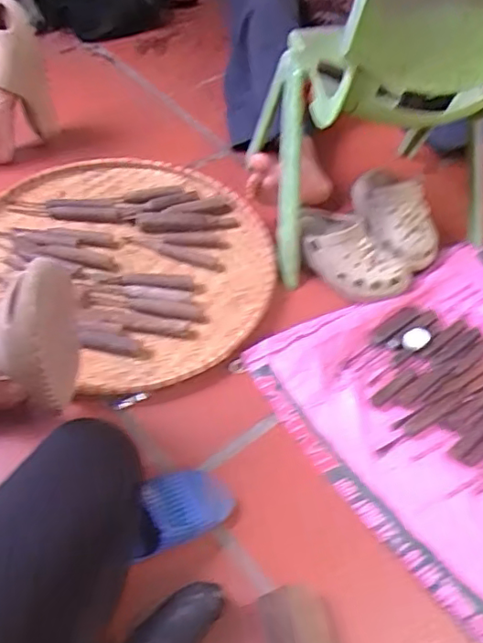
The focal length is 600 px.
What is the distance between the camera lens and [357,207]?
107.6 cm

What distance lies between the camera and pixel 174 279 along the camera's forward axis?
37.12 inches

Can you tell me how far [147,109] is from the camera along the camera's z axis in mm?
1285

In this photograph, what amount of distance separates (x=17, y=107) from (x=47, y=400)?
2.113ft

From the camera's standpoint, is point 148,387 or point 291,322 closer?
point 148,387

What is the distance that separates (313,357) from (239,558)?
12.59 inches

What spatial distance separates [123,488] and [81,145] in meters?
0.763

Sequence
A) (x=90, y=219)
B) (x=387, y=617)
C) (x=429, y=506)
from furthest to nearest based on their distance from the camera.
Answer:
1. (x=90, y=219)
2. (x=429, y=506)
3. (x=387, y=617)

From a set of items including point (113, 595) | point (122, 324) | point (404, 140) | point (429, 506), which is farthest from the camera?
point (404, 140)

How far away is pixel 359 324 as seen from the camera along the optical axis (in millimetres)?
942

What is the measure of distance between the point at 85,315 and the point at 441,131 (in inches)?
30.71

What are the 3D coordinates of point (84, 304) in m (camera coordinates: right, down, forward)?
(-0.241, -0.026, 0.917)

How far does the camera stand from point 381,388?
2.890ft

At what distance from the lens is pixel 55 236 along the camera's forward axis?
993mm

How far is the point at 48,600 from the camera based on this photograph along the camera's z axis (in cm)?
60.3

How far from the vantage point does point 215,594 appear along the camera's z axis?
2.129 feet

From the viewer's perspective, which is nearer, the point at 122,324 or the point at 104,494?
the point at 104,494

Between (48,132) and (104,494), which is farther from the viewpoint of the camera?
(48,132)

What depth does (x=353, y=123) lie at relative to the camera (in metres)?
1.242

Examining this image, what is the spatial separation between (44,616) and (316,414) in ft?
1.422

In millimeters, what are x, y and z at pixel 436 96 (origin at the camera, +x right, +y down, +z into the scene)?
(276, -318, 862)

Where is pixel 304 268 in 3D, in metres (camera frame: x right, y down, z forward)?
(0.106, -0.088, 1.018)

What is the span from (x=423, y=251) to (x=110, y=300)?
521 millimetres
